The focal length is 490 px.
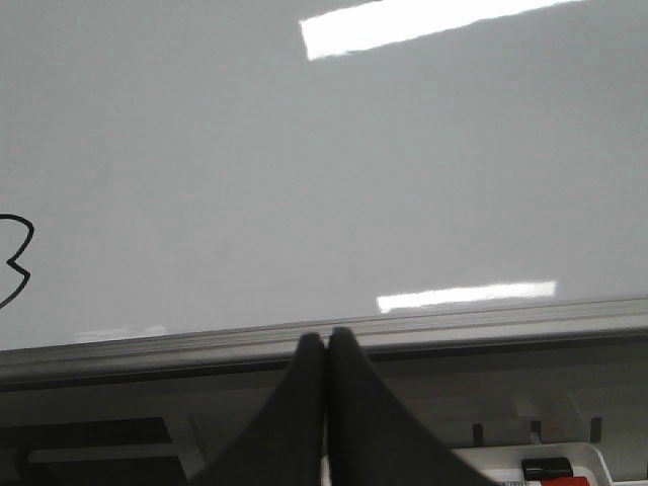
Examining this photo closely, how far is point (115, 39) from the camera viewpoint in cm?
35.2

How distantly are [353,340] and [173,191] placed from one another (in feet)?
0.815

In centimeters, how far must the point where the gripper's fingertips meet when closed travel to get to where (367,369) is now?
2.5

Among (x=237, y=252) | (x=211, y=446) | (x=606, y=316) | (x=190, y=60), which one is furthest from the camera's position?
(x=211, y=446)

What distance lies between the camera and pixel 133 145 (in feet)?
1.109

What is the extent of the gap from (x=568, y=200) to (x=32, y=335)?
1.129ft

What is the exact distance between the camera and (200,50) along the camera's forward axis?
13.29 inches

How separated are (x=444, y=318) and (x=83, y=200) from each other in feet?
0.818

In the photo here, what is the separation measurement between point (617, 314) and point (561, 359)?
40 millimetres

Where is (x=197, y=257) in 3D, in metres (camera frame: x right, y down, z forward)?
(-0.083, 0.016, 0.317)

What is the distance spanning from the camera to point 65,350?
32.4 cm

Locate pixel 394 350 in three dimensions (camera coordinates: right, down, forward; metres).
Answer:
(0.037, 0.067, 0.282)

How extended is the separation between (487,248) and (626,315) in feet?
0.253

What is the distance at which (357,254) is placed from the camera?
29.7 centimetres

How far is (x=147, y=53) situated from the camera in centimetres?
34.6

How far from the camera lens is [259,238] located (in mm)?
311

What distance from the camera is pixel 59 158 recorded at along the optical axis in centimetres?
34.8

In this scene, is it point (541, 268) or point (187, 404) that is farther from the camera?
point (187, 404)

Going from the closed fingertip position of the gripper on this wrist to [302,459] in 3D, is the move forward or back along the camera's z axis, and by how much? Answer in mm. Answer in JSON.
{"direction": "back", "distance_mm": 51}

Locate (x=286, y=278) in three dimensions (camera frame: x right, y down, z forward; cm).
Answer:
(-2.6, 2.9, 30.3)

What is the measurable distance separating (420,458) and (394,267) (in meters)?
0.227

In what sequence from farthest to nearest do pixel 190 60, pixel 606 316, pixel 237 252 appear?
pixel 190 60
pixel 237 252
pixel 606 316

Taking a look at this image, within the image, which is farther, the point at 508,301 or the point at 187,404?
the point at 187,404

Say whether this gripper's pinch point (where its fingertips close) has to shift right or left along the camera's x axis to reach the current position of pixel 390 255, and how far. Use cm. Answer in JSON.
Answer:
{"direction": "right", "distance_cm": 3.6}

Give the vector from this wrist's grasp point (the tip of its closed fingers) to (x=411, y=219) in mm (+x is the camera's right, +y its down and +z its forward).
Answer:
(49, -40, 177)

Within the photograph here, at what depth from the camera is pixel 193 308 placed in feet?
1.025

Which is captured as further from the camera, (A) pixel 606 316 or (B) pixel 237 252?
(B) pixel 237 252
